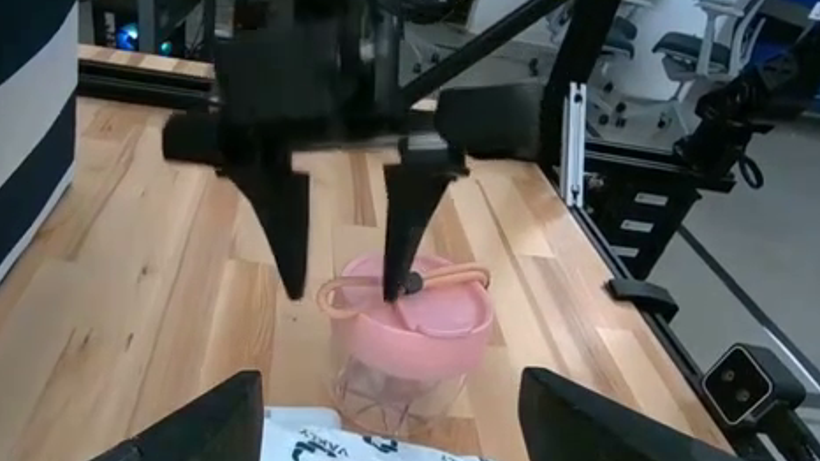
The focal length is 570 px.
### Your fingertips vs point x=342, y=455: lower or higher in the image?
higher

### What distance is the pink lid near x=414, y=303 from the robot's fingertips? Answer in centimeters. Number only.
21.0

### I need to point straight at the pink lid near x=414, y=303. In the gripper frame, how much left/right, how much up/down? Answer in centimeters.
2.8 right, 5.6 down

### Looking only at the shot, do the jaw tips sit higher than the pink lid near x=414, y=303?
no

